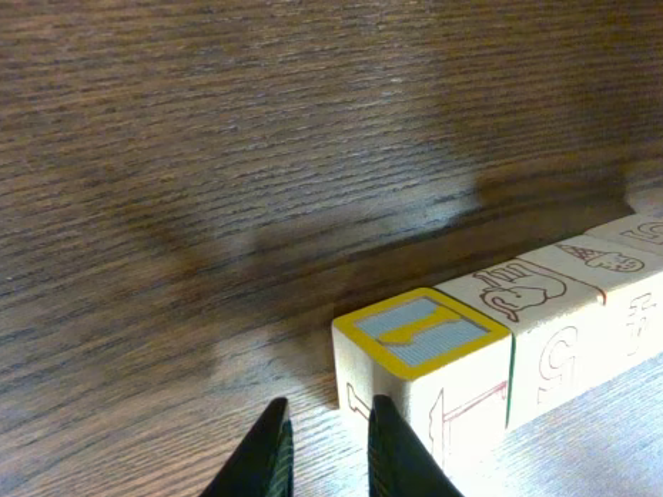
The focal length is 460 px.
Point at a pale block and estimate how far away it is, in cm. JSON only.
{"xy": [421, 348], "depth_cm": 9.8}
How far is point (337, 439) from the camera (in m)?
0.126
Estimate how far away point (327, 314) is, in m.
0.113
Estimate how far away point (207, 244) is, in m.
0.095
